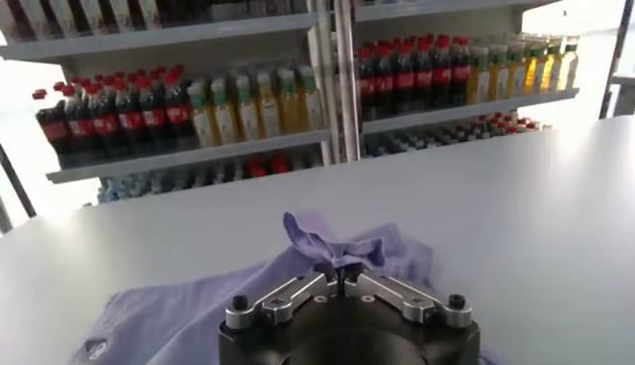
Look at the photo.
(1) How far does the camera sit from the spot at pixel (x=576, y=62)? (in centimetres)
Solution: The depth is 121.2 centimetres.
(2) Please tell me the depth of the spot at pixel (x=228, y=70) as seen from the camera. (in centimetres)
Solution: That's 122.3 centimetres.
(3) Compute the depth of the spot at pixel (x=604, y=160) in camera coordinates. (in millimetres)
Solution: It's roughly 507 millimetres from the lens.
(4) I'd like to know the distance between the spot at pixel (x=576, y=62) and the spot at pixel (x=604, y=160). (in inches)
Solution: That's roughly 38.2 inches.
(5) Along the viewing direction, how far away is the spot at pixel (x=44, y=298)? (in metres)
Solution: It's roughly 0.339 metres from the lens.
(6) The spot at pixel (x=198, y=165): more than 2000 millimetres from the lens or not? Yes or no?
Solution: no
